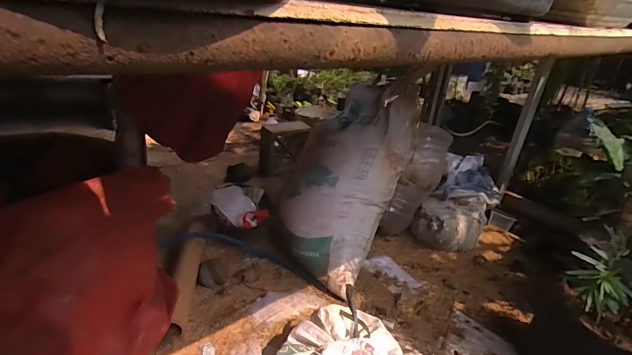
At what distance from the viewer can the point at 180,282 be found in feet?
3.515

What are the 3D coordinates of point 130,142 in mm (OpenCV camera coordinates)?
(-539, -102, 1120)

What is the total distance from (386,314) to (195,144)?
2.619ft

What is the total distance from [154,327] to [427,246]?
1.030m

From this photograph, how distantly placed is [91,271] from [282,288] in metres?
0.591

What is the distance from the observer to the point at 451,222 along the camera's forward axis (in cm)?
150.5

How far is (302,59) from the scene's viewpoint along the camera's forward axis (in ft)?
0.657

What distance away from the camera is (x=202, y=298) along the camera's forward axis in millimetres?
1125

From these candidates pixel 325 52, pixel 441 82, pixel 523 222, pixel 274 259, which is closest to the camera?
pixel 325 52

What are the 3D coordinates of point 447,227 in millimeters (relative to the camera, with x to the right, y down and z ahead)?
(509, 193, 1497)

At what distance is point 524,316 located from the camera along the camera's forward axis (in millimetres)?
1204

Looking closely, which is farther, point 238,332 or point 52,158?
point 238,332

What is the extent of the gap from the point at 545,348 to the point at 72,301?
115.7cm

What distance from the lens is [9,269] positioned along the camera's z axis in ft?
2.122

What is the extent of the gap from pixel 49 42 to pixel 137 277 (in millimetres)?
876

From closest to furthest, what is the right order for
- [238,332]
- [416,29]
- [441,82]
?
[416,29] < [238,332] < [441,82]

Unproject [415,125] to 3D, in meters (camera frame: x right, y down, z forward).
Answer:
(0.343, -0.178, 1.327)

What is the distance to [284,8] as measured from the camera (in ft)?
0.618

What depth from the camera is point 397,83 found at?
48.85 inches

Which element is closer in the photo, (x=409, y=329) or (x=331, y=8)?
(x=331, y=8)

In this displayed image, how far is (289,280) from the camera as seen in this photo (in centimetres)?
127.8

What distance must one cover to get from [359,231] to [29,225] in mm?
874

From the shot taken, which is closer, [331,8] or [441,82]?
[331,8]
